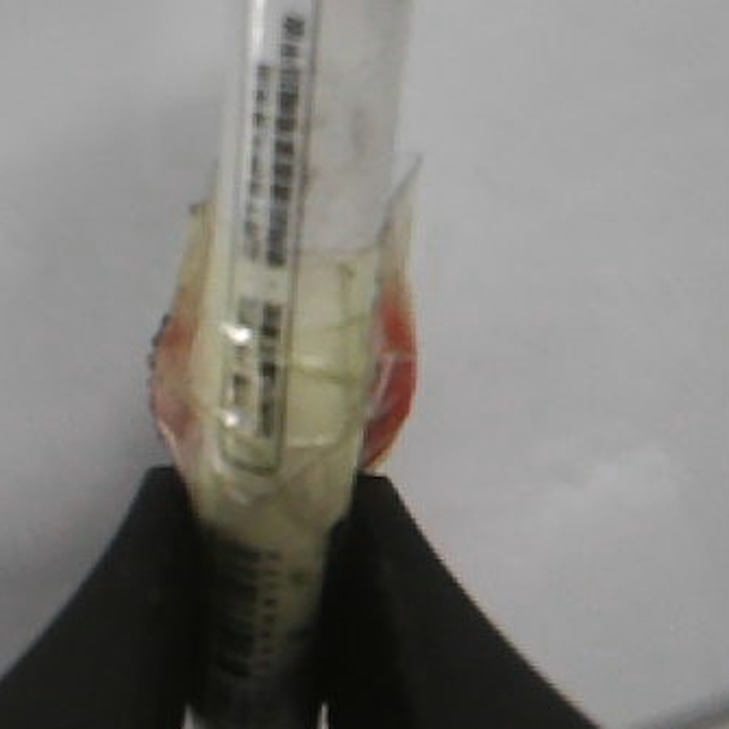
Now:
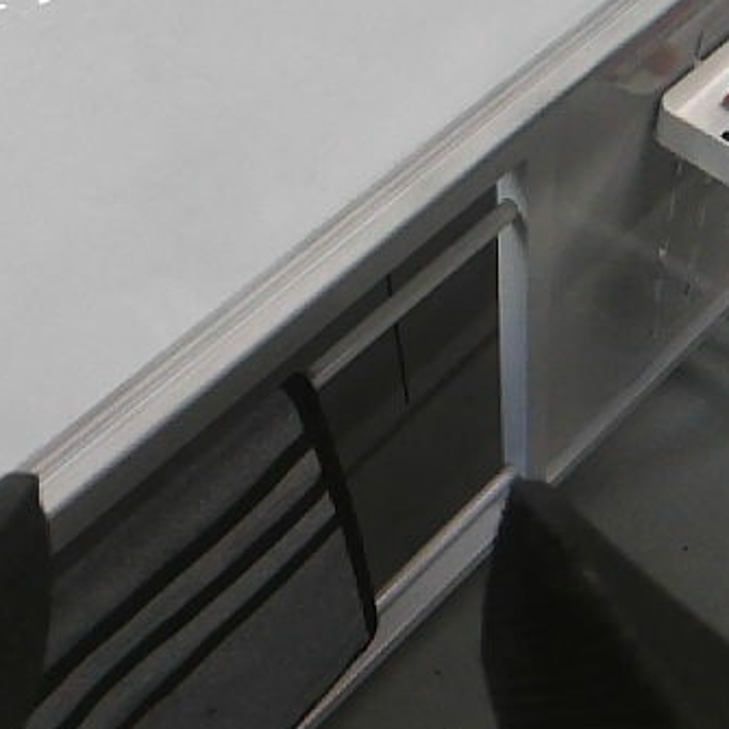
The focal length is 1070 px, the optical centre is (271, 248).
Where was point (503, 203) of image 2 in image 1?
out of view
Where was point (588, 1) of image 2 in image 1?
out of view
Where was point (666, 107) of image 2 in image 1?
out of view
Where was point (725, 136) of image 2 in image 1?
out of view
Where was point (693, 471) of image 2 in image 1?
out of view
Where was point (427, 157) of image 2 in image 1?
out of view
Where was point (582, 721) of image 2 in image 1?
on the gripper
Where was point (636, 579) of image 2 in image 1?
on the gripper
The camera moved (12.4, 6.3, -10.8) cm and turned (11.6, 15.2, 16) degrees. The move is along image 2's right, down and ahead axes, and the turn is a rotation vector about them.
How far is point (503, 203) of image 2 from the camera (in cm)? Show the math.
Match in image 1: out of view, so can't triangulate
Estimated depth ~ 50.2 cm
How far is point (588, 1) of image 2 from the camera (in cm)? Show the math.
Match in image 1: out of view, so can't triangulate
Estimated depth ~ 40.8 cm
